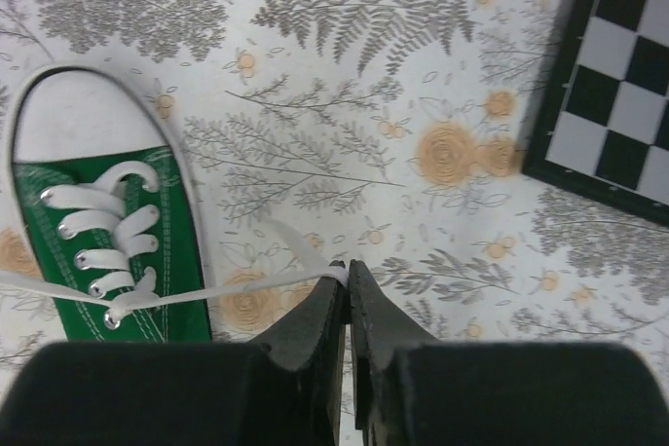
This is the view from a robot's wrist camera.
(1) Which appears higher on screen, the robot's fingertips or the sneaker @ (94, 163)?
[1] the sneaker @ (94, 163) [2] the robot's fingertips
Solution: 1
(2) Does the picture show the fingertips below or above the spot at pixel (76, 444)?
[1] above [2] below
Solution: 1
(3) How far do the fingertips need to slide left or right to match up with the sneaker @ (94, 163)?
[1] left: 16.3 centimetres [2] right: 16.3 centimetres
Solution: 1
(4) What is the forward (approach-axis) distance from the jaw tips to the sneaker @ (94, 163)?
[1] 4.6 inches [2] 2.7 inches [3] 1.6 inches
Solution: 1
